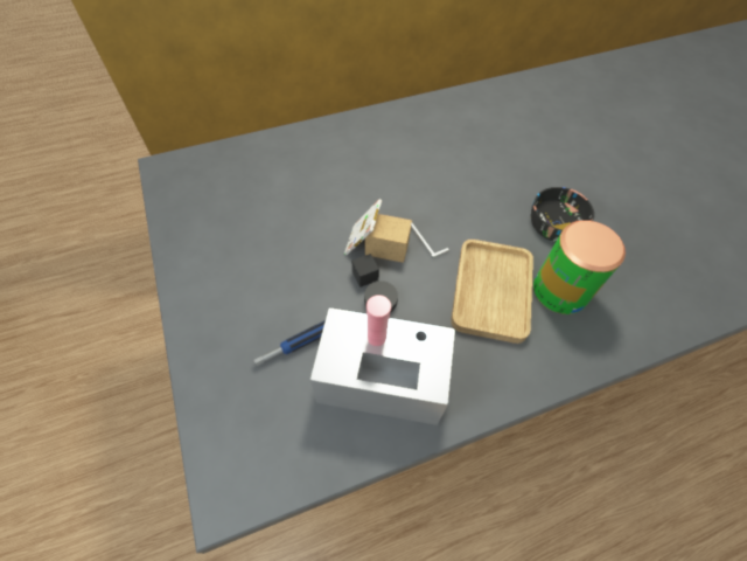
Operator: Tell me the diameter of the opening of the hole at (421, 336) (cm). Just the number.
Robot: 1.4
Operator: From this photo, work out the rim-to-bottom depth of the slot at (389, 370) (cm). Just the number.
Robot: 4.4
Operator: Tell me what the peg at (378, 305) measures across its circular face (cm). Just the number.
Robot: 2.3
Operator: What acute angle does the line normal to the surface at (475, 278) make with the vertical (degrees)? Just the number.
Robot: 0
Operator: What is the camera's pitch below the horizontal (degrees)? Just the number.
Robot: 57
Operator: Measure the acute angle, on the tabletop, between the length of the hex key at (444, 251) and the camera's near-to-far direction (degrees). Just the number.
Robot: 29
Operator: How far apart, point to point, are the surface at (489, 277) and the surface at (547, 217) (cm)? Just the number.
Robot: 14.7
